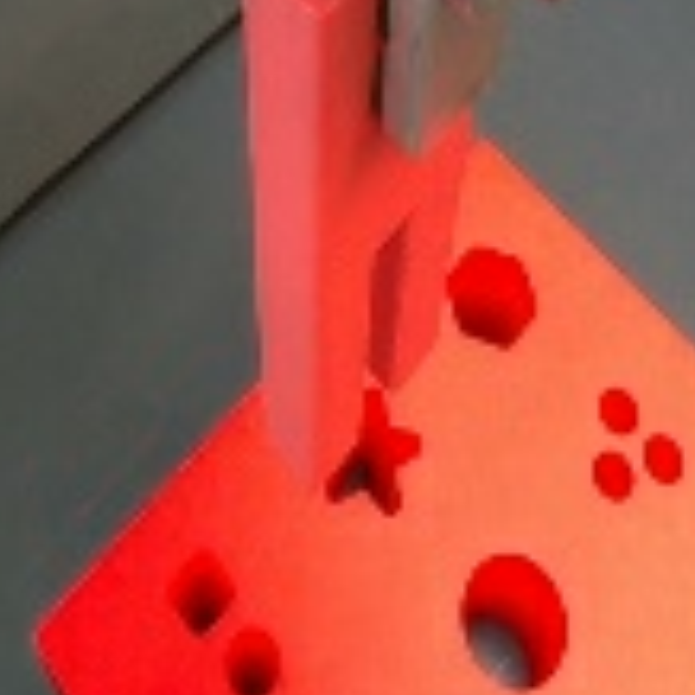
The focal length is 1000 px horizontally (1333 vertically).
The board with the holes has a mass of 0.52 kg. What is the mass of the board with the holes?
0.52 kg
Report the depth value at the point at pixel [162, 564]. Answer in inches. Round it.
13
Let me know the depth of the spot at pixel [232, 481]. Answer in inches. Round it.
14
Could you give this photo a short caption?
Red piece held above a board with shaped holes
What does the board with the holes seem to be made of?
Probably plastic
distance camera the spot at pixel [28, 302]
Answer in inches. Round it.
17
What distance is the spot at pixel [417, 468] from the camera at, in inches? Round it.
14
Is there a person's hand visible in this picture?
No, there is no hand in view.
